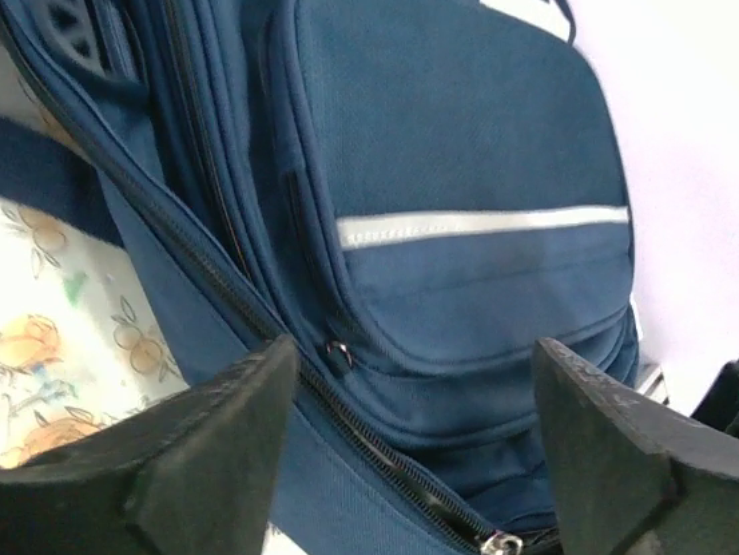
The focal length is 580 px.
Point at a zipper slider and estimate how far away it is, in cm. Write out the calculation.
Position in the image: (501, 547)
Opposite edges: (480, 547), (523, 547)
Span in the image = 523 - 480 = 43 px
Real span ≈ 1.5 cm
Depth = focal length × real span / span in the image = 580 × 1.5 / 43 = 20.2 cm
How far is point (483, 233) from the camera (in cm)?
23.9
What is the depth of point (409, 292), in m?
0.201
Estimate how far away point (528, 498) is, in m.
0.231
